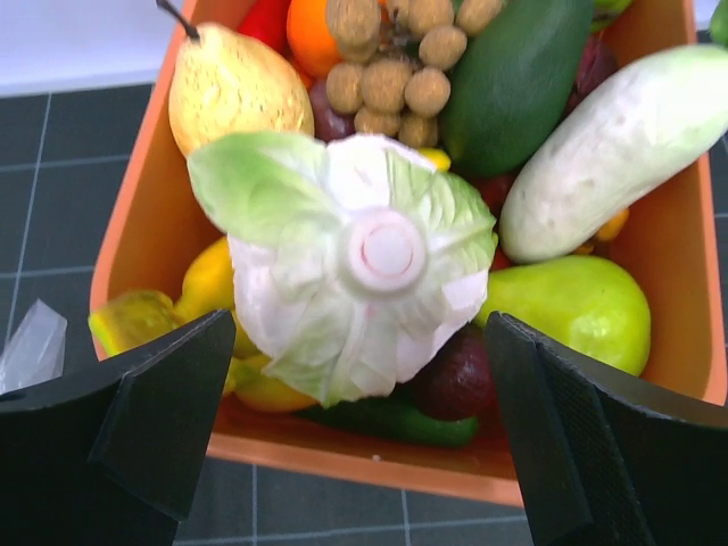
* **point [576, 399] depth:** 4 in
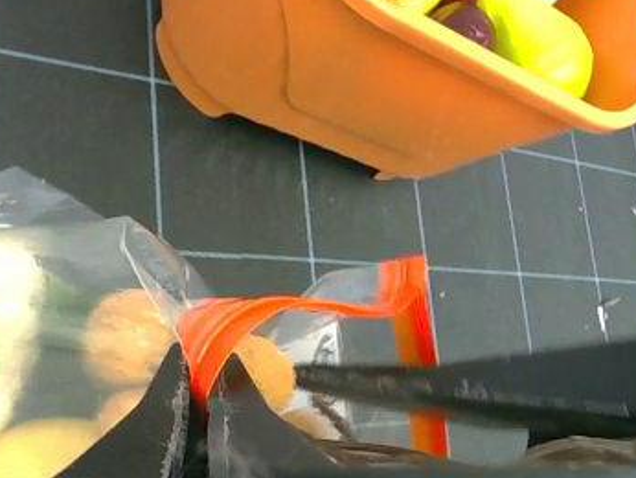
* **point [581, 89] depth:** 18 in
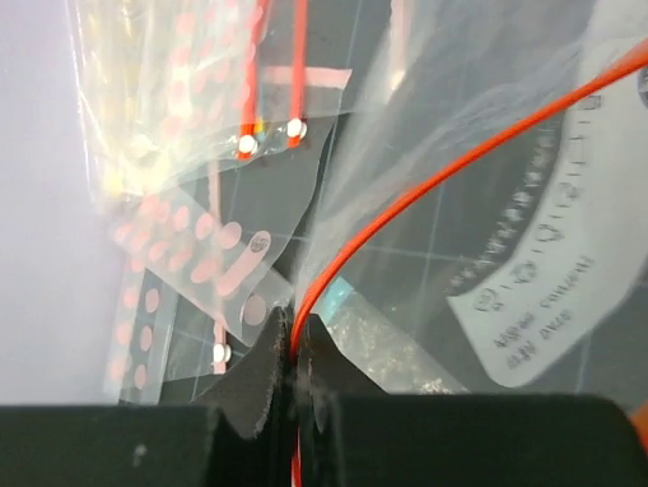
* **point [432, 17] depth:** 15 in
